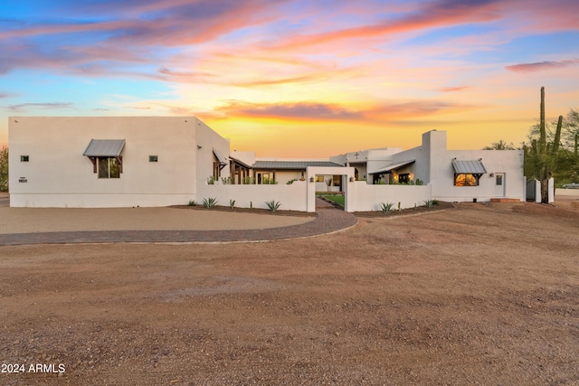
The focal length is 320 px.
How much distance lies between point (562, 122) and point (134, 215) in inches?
1081

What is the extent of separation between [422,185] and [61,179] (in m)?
21.6

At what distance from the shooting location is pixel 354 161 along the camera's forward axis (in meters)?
34.8

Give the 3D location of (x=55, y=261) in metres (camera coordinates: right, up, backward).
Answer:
(-5.05, -1.48, -6.94)

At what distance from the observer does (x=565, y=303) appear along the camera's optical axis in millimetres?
4945

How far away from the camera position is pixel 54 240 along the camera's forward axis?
879cm

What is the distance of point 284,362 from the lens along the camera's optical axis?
3.24 meters

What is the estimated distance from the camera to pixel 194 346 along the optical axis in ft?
11.5

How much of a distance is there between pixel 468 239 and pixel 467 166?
550 inches

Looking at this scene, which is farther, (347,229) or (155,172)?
(155,172)

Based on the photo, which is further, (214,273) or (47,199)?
(47,199)

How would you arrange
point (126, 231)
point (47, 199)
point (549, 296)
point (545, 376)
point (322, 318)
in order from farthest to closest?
point (47, 199), point (126, 231), point (549, 296), point (322, 318), point (545, 376)

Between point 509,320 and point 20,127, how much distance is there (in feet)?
76.2

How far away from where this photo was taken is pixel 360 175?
35.3 metres

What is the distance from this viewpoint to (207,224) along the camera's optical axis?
12203mm

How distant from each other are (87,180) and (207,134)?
24.0 feet

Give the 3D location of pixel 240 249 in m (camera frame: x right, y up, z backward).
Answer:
(-1.30, -1.47, -8.45)

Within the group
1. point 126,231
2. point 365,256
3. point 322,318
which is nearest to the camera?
point 322,318

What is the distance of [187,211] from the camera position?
15852 mm

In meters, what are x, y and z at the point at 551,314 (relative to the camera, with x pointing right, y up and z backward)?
(3.68, -1.71, -4.52)

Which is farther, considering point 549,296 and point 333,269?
point 333,269

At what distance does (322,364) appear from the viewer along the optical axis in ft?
10.5

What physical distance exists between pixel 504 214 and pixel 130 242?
726 inches
